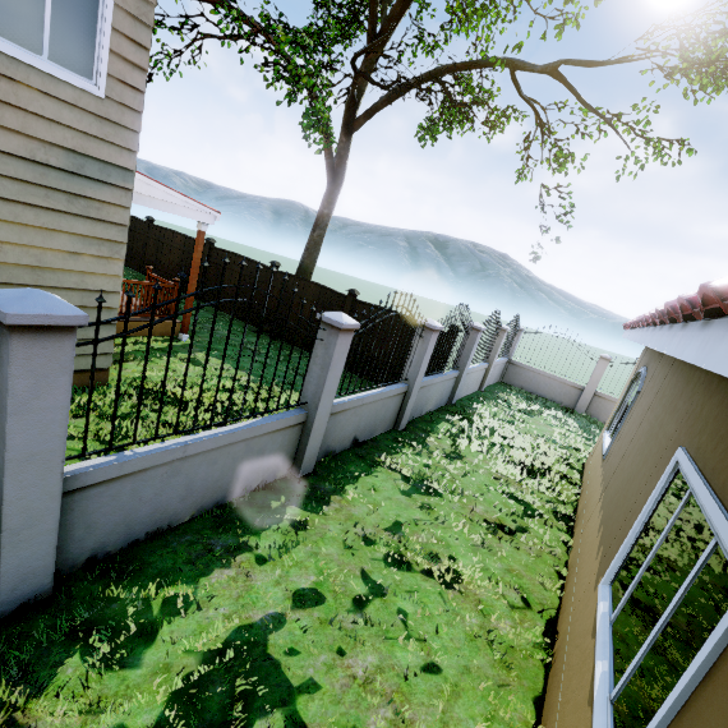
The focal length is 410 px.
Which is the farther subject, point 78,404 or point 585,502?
point 585,502

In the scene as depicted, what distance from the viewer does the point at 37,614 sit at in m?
2.95

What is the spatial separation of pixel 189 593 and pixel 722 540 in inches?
146

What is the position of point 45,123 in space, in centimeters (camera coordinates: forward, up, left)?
(486, 283, 376)

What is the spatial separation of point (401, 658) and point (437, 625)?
0.55m

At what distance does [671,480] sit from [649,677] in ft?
5.17

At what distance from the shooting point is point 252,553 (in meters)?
4.16

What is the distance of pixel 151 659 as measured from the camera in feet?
9.48

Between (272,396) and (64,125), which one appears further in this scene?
(272,396)

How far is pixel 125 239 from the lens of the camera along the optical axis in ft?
19.9

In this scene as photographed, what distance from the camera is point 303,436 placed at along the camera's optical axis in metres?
5.66

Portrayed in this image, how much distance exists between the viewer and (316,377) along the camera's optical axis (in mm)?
5481

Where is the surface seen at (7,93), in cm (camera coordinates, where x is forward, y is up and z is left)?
(451, 294, 390)

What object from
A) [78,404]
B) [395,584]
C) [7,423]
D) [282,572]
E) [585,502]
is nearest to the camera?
[7,423]

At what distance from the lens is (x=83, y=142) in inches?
206

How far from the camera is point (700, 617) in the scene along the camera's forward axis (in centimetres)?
184

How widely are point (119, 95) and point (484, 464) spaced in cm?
838

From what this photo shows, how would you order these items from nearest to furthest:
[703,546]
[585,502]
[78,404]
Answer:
[703,546] < [78,404] < [585,502]

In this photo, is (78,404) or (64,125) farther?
(78,404)

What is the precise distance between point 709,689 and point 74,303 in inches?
284

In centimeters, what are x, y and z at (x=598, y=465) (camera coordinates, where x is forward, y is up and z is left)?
(758, -189, -433)

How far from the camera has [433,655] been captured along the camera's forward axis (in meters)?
3.61

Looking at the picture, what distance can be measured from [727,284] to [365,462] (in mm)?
5859
